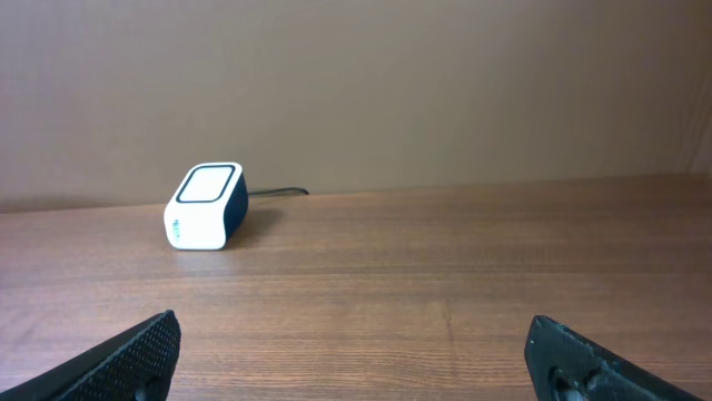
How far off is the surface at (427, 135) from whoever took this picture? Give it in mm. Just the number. 594
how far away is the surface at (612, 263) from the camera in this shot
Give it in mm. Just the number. 401
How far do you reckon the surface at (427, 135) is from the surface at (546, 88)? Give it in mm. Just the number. 191
